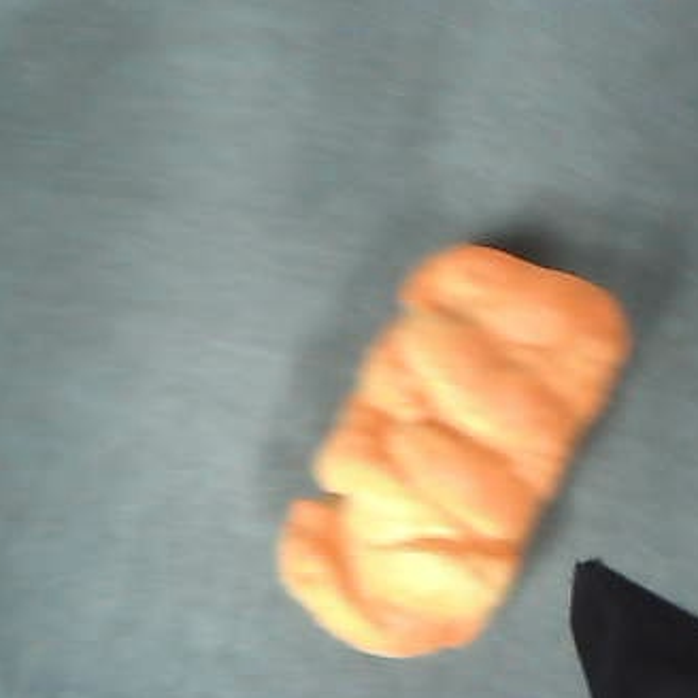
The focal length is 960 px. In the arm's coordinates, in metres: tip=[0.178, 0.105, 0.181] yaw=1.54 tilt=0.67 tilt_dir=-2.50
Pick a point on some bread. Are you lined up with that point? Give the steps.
Bread: at (456, 450)
Where the gripper would land, going straight down: (435, 552)
Error right in the picture ≈ 0.005 m
Error up in the picture ≈ 0.024 m
Picture right, in the arm's axes = (cos(yaw), sin(yaw)) = (cos(1.54), sin(1.54)) = (0.031, 1.000)
Picture up, in the arm's axes = (-sin(yaw), cos(yaw)) = (-1.000, 0.031)
Move = error right × picture right + error up × picture up = 0.005 × (0.031, 1.000) + 0.024 × (-1.000, 0.031) = (-0.024, 0.006) m
New position = tip + move = (0.178, 0.105) + (-0.024, 0.006) = (0.154, 0.111) m
Distance to move = √((-0.024)² + 0.006²) = 0.025 m
Lined up (within 0.02 m)? 0.025 ≥ 0.02, so no
